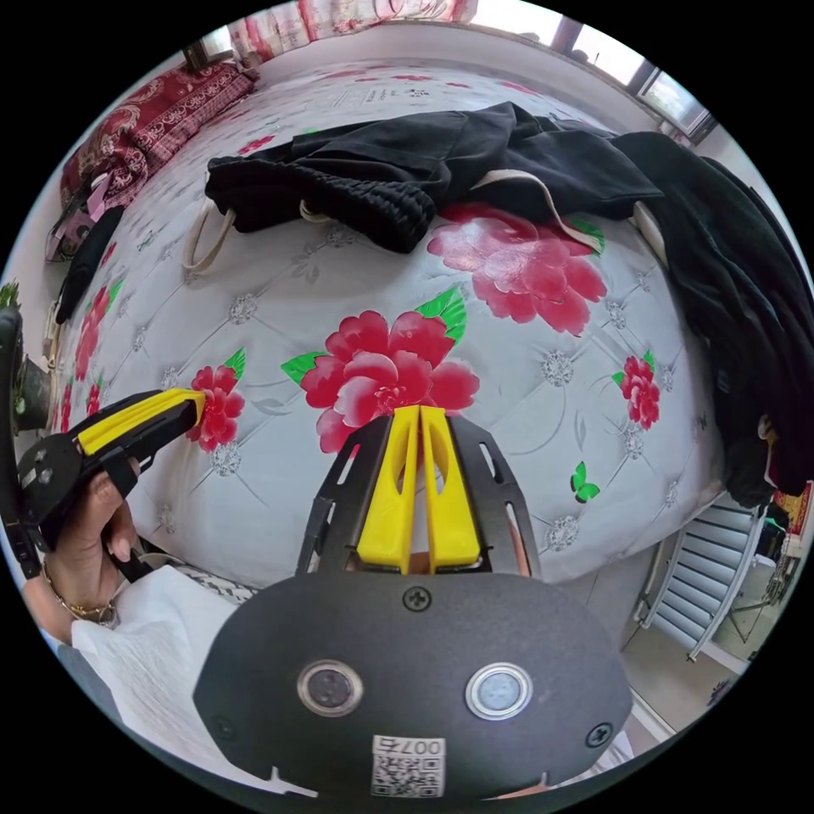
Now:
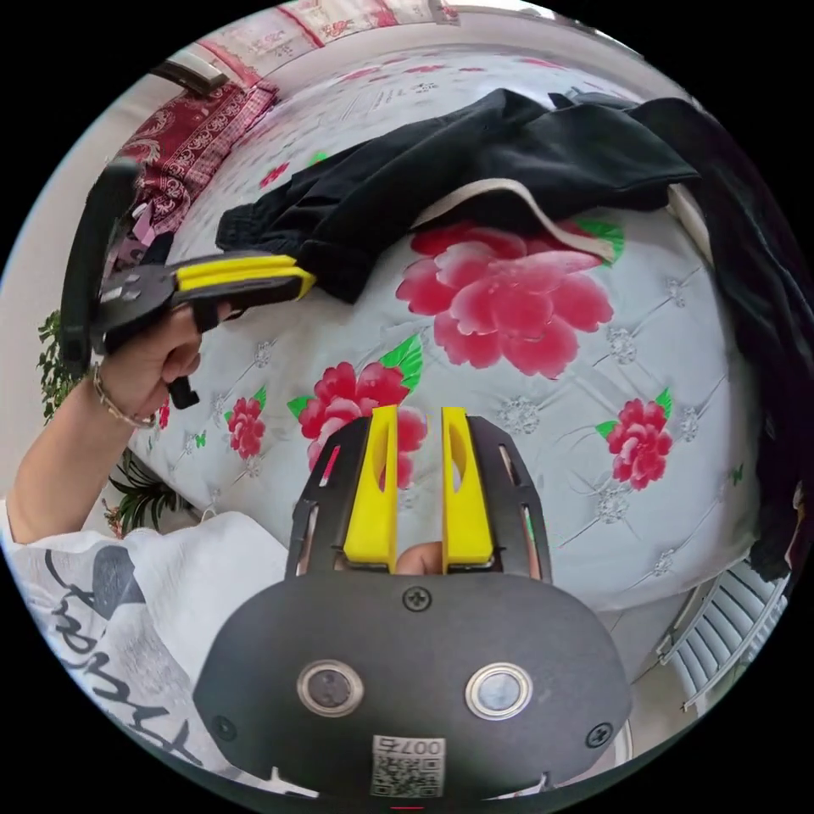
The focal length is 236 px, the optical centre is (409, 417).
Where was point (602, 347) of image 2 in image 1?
[604, 314]
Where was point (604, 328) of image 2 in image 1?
[603, 300]
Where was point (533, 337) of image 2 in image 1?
[557, 301]
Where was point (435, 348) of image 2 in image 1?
[477, 301]
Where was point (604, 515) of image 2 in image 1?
[630, 452]
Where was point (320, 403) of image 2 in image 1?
[336, 360]
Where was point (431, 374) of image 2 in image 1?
[476, 325]
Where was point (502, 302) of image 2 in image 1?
[528, 269]
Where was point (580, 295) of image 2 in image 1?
[583, 273]
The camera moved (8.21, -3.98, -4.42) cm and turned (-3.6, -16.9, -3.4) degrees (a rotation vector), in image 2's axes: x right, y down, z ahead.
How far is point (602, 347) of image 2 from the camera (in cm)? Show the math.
In image 1: (604, 314)
Lens distortion: too large to triangulate
Estimated depth ~ 14.3 cm
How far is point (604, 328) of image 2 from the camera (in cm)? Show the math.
In image 1: (603, 300)
Lens distortion: too large to triangulate
Estimated depth ~ 14.1 cm
